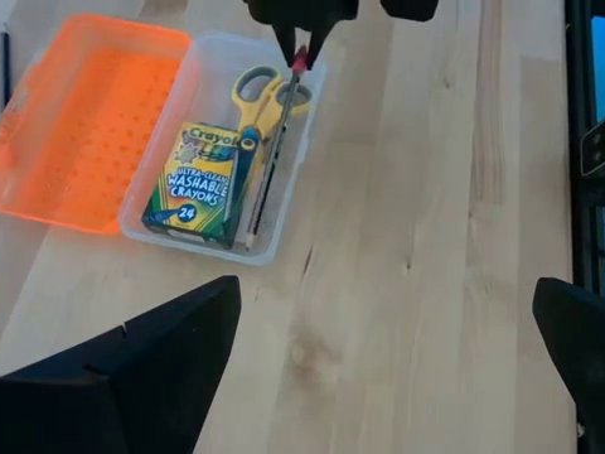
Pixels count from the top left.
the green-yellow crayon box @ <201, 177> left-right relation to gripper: left
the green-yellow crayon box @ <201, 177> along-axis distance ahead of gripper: 0.238 m
